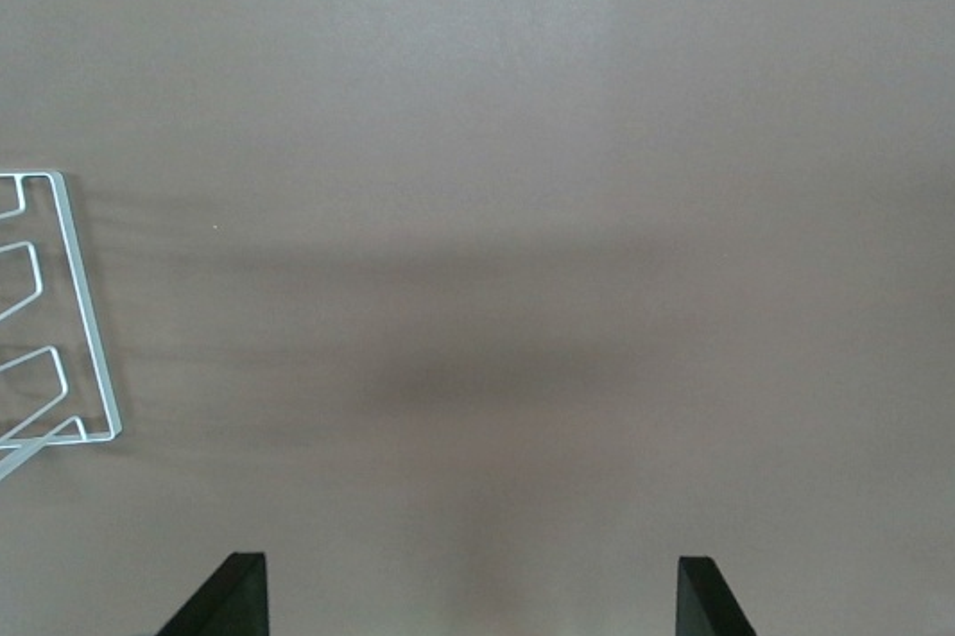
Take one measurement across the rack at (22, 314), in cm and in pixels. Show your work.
Physical span ≈ 23.6 cm
Edge pixels: (31, 171), (31, 455)
Apparent span = 455 - 171 = 284 px
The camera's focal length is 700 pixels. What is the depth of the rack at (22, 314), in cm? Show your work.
Distance = focal length * physical span / apparent span = 700 * 23.6 / 284 = 58.2 cm
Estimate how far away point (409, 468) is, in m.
0.629
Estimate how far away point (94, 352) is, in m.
0.578
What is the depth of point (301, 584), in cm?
65.9
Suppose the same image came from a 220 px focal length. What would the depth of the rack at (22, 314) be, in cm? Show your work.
Distance = focal length * physical span / apparent span = 220 * 23.6 / 284 = 18.3 cm
